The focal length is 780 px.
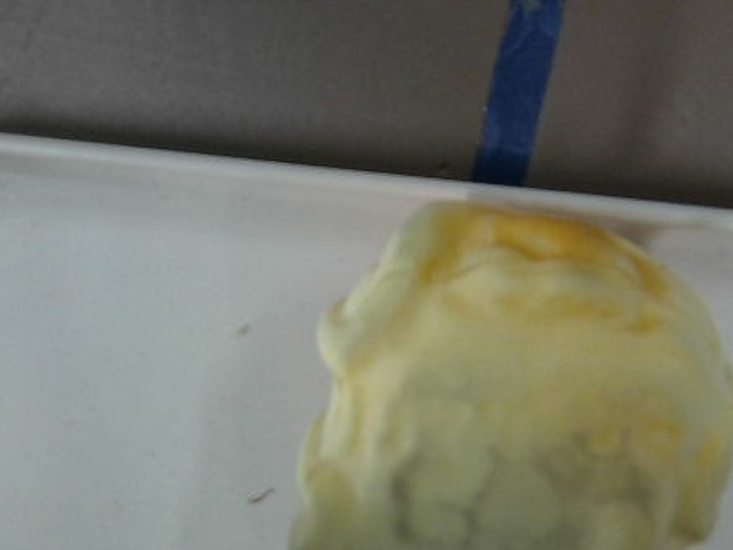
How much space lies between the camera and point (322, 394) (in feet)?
0.535

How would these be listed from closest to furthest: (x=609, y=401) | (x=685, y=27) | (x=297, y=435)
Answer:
(x=609, y=401) < (x=685, y=27) < (x=297, y=435)

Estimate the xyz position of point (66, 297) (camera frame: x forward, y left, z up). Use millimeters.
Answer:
(166, 64, -5)

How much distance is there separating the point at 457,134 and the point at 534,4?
2.6 centimetres

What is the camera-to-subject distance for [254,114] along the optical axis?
15.1 cm

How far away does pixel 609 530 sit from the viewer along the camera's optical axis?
0.370 ft

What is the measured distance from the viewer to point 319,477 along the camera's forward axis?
0.405 ft

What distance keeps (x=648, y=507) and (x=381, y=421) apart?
0.134 ft

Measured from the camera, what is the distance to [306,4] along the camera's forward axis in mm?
144

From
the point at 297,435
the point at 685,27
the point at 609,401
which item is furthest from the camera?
the point at 297,435

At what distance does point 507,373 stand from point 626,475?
2.3 cm

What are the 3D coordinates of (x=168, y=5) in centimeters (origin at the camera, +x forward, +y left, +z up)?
(14.8, 3.7, 5.0)

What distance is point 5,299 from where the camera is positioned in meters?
0.168

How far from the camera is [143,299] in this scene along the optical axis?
6.43 inches

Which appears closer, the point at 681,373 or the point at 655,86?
the point at 681,373

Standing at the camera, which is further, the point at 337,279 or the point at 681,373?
the point at 337,279

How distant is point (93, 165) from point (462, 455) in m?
0.094

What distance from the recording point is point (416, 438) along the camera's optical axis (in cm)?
11.5

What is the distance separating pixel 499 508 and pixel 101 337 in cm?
9.5

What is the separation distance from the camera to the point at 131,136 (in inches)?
6.16

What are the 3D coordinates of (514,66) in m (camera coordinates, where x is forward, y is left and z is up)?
(0.142, -0.027, 0.038)

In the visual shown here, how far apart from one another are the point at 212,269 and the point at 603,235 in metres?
0.078
